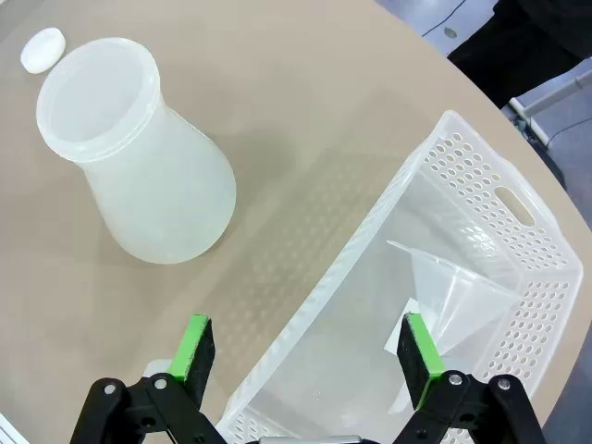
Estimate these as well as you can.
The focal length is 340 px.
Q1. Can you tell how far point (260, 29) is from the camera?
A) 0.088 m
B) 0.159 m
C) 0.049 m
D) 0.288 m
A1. D)

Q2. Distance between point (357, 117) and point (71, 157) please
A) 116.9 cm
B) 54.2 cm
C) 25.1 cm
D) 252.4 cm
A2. C)

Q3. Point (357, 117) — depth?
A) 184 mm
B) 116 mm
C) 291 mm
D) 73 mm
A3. C)

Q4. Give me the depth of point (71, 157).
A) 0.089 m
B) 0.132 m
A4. A)

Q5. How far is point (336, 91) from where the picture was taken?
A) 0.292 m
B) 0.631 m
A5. A)

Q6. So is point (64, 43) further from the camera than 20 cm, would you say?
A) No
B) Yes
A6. B)

